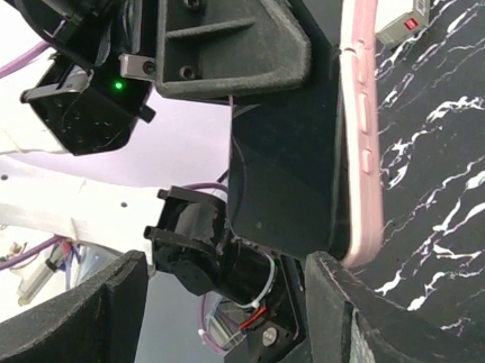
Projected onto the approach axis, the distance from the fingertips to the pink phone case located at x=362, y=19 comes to 4.7cm.
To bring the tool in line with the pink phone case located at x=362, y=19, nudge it right.
